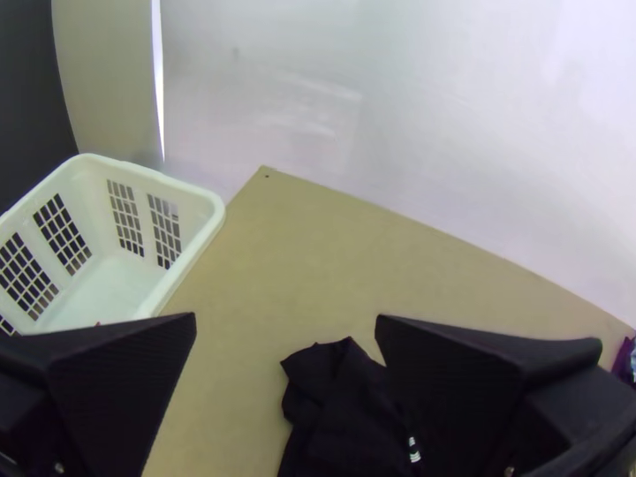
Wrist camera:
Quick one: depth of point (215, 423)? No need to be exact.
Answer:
Approximately 25 cm.
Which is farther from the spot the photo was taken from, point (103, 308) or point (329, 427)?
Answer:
Point (103, 308).
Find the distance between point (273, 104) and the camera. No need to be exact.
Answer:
Approximately 61 cm.
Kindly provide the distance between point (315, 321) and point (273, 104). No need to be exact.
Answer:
Approximately 47 cm.
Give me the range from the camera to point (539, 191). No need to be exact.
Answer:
Approximately 53 cm.
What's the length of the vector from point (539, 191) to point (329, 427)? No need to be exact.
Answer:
Approximately 61 cm.
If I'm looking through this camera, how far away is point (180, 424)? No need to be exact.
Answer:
Approximately 24 cm.
